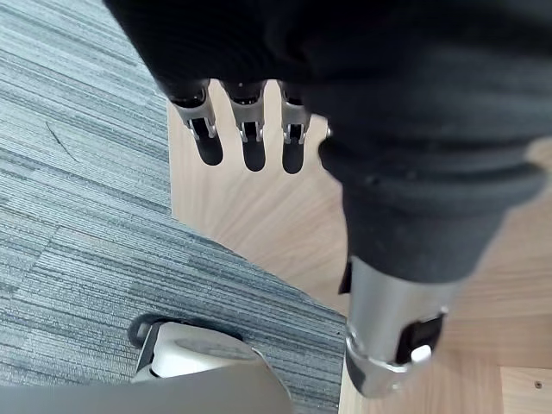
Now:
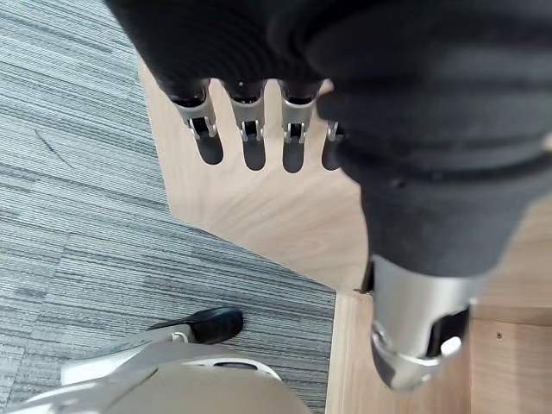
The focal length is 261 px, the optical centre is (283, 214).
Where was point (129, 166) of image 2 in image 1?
[136, 166]
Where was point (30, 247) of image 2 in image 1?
[12, 236]
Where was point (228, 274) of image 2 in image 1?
[226, 289]
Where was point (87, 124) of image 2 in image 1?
[100, 123]
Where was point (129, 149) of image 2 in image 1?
[139, 151]
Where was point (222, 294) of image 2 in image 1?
[216, 312]
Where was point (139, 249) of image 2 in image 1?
[131, 251]
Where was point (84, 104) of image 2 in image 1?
[101, 106]
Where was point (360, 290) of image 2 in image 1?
hidden
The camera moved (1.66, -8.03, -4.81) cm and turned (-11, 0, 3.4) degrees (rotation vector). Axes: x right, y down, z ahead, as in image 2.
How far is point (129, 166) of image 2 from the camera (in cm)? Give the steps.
Same point in image 1: (136, 166)
Lens distortion: small
With the camera's turn undone = (136, 166) rotated by (11, 0, -3.4) degrees = (124, 121)
Disparity in y = 121 - 166 = -45 px
Pixels from centre = 121 - 214 = -93 px
Depth = (focal length × move down - pixels from centre × move ahead) / disparity = (261 × (-8.03) - (-93) × (-4.81)) / (-45) = (-2095.83 - 447.33) / (-45) = -2543.16 / (-45) = 56.5 cm
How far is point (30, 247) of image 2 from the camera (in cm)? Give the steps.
Same point in image 1: (12, 236)
Lens distortion: small
With the camera's turn undone = (12, 236) rotated by (11, 0, -3.4) degrees = (13, 202)
Disparity in y = 202 - 247 = -45 px
Pixels from centre = 202 - 214 = -12 px
Depth = (focal length × move down - pixels from centre × move ahead) / disparity = (261 × (-8.03) - (-12) × (-4.81)) / (-45) = (-2095.83 - 57.72) / (-45) = -2153.55 / (-45) = 47.9 cm
